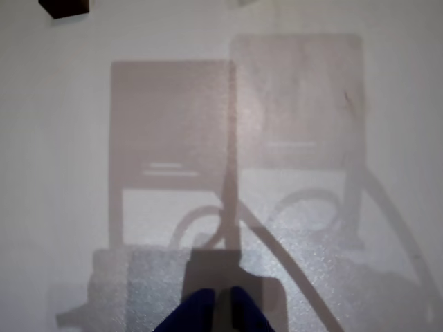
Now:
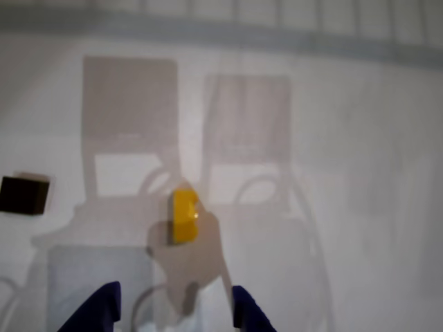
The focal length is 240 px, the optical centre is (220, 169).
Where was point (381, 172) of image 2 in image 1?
out of view
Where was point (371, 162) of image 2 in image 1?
out of view
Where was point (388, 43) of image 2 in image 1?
out of view
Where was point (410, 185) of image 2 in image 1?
out of view
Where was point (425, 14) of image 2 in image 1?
out of view
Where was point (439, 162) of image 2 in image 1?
out of view
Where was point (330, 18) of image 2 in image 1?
out of view
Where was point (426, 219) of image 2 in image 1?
out of view
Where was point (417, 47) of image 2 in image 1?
out of view
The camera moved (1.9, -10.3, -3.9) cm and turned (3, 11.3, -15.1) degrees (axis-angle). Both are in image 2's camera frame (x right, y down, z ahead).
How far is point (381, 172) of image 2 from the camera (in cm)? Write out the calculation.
In image 1: out of view, so can't triangulate
Estimated depth ≈ 21.1 cm
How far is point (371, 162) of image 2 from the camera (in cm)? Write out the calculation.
In image 1: out of view, so can't triangulate
Estimated depth ≈ 21.0 cm
